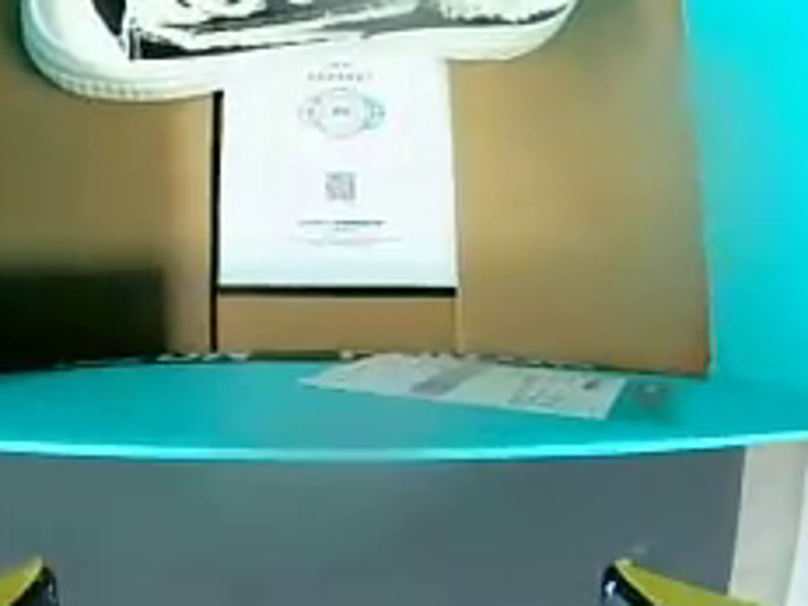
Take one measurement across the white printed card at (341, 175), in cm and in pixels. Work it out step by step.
Real size ≈ 11.0 cm
Edges: (222, 175), (452, 175)
Size in pixels = 452 - 222 = 230 px
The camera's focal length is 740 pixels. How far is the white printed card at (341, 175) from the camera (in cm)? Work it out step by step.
Distance = focal length · real size / size in pixels = 740 · 11.0 / 230 = 35.4 cm
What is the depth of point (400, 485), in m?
0.351
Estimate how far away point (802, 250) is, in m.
0.262
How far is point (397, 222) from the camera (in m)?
0.346
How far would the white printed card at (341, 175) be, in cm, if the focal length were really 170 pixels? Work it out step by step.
Distance = focal length · real size / size in pixels = 170 · 11.0 / 230 = 8.1 cm
